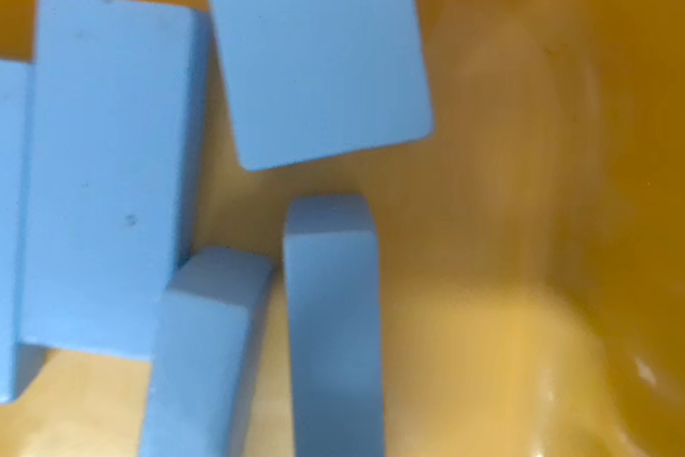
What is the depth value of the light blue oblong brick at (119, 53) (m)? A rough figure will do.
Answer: The distance between the lens and the light blue oblong brick at (119, 53) is 0.12 metres.
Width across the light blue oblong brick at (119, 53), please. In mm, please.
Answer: The light blue oblong brick at (119, 53) is approximately 30 millimetres in width.
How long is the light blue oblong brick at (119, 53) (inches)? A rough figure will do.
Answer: In real life, the light blue oblong brick at (119, 53) is about 2 inches long.
